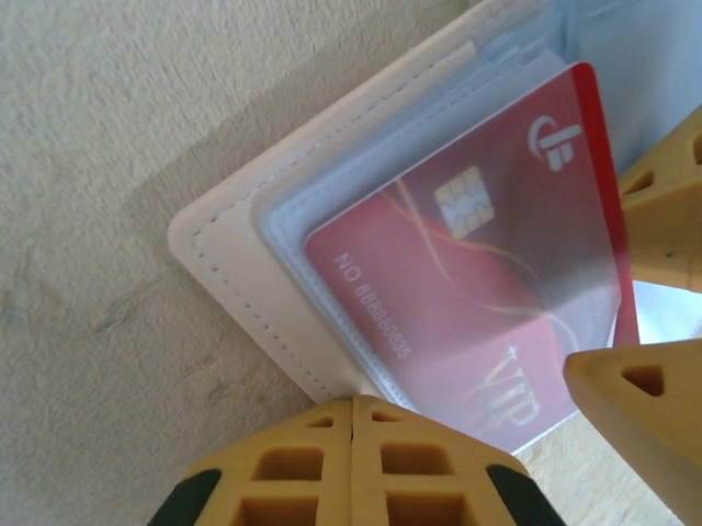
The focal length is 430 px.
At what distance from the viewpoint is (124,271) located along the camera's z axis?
67mm

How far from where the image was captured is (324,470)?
2.51 inches

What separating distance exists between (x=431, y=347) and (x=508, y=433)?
4.1 cm

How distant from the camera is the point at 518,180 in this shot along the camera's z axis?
0.071 m

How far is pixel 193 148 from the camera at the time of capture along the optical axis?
0.066 meters

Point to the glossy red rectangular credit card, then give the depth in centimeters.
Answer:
(472,297), 8.1 centimeters

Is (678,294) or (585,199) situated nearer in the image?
(585,199)

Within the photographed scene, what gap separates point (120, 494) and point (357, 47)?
9.1 cm

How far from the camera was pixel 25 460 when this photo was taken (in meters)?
0.070

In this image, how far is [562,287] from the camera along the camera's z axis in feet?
0.282

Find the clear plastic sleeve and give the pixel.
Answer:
(287, 209)

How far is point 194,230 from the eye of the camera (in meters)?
0.068

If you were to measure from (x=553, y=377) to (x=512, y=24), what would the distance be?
7.7 cm

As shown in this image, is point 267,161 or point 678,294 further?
point 678,294

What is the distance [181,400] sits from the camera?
78mm

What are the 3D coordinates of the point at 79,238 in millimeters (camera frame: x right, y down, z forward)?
(-40, -3, 63)

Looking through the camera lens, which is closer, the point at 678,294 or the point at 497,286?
the point at 497,286

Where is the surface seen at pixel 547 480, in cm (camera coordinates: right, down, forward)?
(6.9, 7.6, 14.5)

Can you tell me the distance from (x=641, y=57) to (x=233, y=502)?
11.8 centimetres
